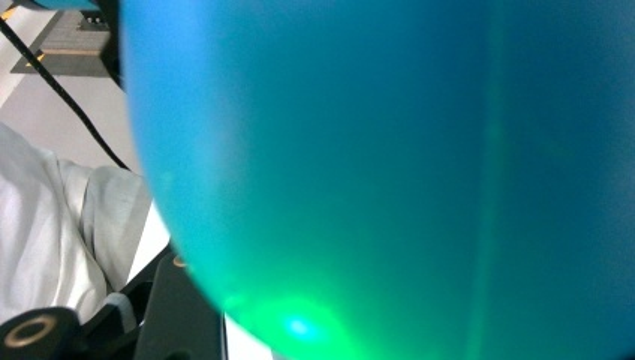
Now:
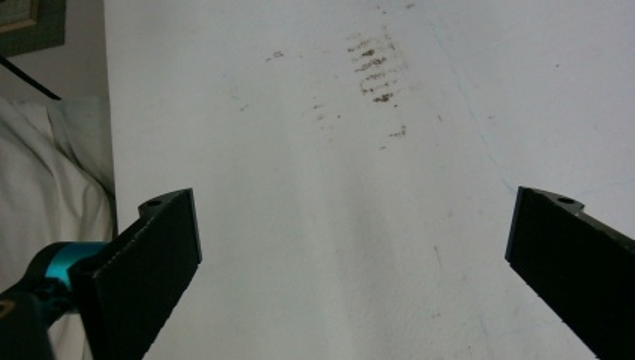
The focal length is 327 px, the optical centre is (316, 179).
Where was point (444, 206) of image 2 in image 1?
out of view
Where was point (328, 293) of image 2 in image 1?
out of view
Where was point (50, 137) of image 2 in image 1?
[77, 215]
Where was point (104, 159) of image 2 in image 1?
[120, 255]
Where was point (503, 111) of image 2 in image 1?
out of view
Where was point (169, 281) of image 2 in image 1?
on the gripper
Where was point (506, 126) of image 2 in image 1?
out of view
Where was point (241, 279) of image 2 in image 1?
out of view
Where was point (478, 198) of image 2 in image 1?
out of view
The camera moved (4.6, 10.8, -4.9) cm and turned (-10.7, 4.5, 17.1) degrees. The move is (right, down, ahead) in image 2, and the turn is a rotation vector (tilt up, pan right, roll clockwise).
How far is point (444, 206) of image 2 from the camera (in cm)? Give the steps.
In image 1: out of view, so can't triangulate
Depth ≈ 24.1 cm
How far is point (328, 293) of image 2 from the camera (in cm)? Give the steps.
In image 1: out of view, so can't triangulate
Depth ≈ 23.3 cm
